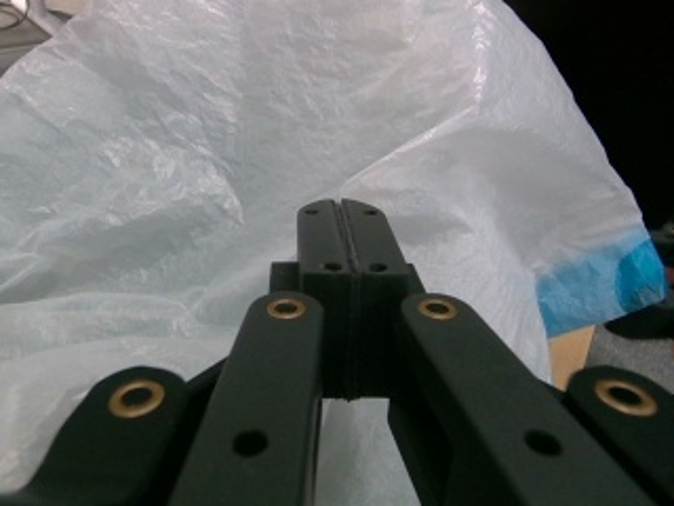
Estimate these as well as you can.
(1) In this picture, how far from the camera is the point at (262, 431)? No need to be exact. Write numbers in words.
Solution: Five centimetres
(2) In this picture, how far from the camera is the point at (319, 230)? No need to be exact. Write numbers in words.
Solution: Ten centimetres
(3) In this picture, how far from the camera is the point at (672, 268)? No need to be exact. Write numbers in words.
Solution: Twenty-three centimetres
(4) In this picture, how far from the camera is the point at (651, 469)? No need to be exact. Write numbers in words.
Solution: Five centimetres
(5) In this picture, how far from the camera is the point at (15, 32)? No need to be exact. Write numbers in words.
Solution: One hundred sixty-one centimetres
